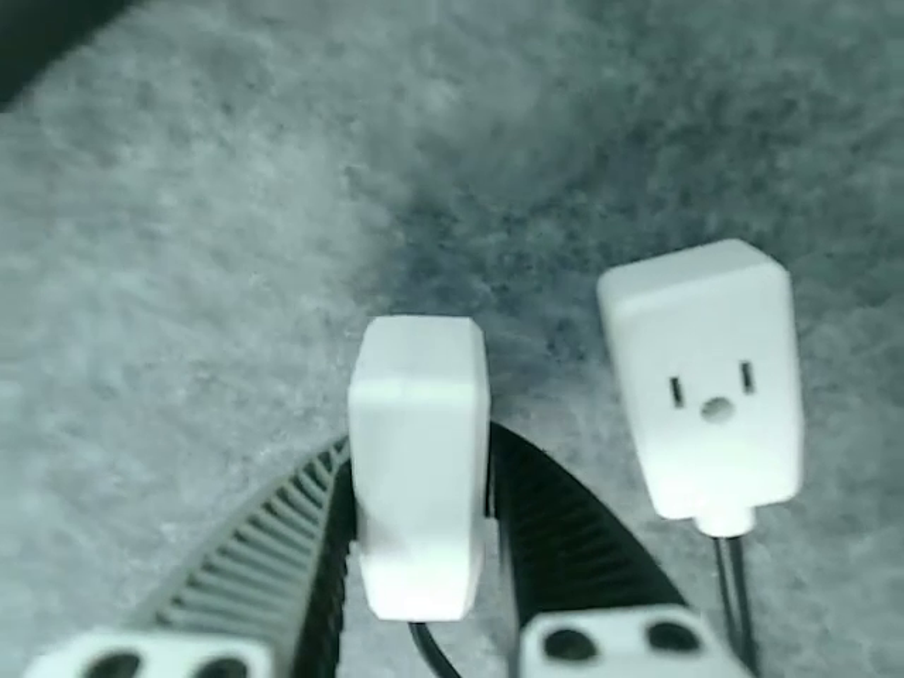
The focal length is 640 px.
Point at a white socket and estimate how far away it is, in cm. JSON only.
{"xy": [417, 382], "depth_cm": 10.2}
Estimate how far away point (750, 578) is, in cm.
15.1
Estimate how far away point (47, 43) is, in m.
0.121
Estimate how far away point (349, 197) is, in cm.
13.3
